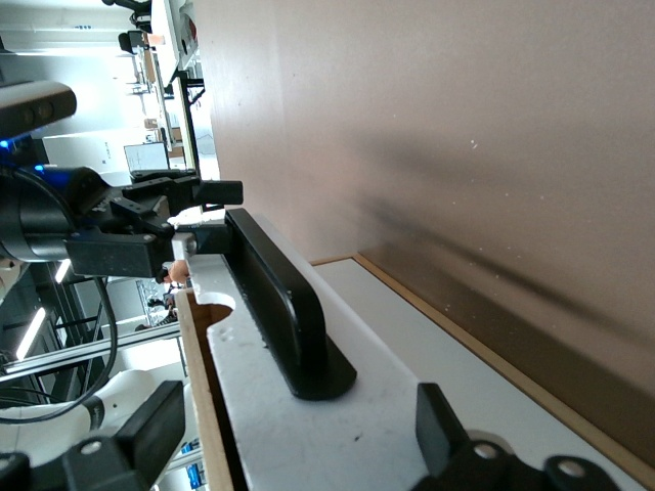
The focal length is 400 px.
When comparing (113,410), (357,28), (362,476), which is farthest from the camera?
(113,410)

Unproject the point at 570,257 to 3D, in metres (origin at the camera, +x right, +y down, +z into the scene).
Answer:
(0.129, 0.005, 0.211)

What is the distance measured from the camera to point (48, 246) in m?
0.329

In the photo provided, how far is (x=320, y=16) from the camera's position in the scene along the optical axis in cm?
42.3

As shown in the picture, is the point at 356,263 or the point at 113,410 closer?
the point at 356,263

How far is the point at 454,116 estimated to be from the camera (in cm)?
27.1

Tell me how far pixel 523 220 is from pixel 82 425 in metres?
0.773

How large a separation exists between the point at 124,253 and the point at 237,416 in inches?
7.52

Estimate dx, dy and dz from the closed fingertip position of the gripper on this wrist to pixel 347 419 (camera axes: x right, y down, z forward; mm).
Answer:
(17, 7, -13)

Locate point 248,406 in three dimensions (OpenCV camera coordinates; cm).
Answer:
(-3.3, 6.4, 15.9)

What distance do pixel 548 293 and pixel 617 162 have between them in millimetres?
83

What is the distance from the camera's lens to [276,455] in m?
0.138

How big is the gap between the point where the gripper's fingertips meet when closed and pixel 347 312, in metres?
0.065

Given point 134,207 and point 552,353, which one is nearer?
point 552,353

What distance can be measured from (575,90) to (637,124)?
0.034m

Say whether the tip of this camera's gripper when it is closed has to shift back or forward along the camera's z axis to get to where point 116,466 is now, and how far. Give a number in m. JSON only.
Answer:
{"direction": "back", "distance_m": 0.066}

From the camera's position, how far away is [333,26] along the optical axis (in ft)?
1.323

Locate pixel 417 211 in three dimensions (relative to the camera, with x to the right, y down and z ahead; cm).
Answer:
(7.3, -3.0, 33.5)

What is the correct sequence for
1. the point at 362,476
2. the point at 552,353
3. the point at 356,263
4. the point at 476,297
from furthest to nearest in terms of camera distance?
the point at 356,263 > the point at 476,297 > the point at 552,353 > the point at 362,476

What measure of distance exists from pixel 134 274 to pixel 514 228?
270 millimetres

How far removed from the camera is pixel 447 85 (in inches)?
10.66

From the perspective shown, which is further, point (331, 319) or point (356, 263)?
point (356, 263)

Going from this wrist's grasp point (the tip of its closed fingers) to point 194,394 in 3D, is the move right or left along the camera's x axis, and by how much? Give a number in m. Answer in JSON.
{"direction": "left", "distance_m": 0.077}

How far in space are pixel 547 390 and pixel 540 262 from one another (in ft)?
0.268

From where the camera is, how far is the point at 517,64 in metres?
0.217

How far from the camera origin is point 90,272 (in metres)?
0.309

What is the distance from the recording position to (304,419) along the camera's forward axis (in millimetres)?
152
